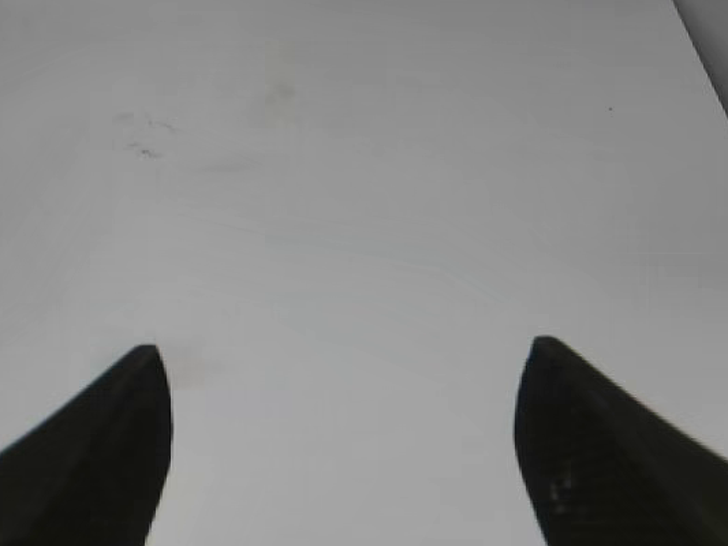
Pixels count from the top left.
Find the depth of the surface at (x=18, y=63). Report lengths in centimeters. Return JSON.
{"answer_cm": 47.8}
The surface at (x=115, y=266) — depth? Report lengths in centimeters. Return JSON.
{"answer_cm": 37.7}
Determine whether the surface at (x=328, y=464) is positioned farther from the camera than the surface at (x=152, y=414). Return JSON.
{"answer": true}
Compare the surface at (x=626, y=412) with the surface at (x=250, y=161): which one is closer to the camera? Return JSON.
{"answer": "surface at (x=626, y=412)"}
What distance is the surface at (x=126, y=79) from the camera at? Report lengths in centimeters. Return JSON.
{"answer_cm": 47.1}
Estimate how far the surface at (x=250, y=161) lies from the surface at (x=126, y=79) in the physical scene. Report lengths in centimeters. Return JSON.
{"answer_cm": 12.2}
